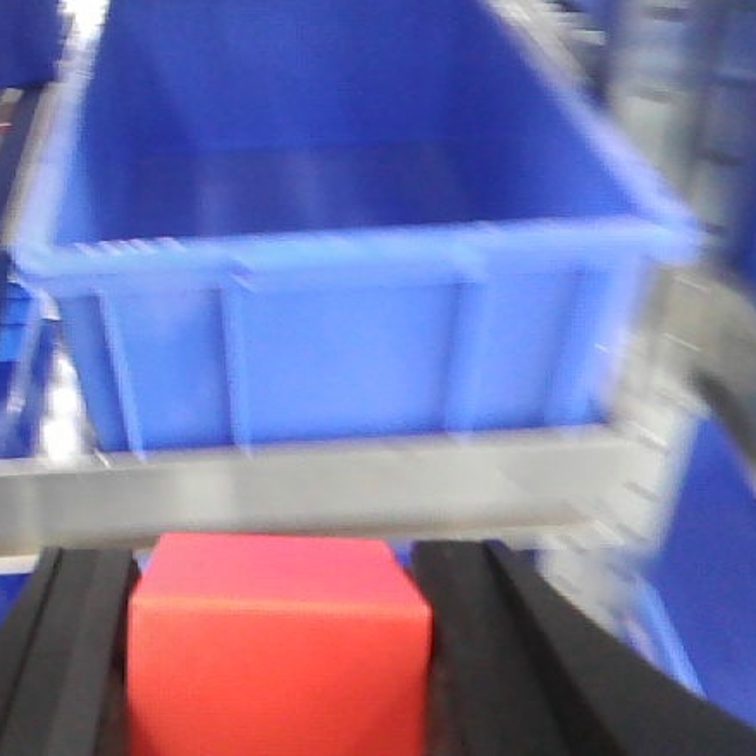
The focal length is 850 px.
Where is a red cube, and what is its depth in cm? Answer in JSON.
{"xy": [279, 674], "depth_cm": 9.5}
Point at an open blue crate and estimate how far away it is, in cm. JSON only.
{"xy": [338, 209], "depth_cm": 79.2}
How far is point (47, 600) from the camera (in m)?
0.101
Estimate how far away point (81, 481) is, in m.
0.541
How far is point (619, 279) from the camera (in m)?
0.478
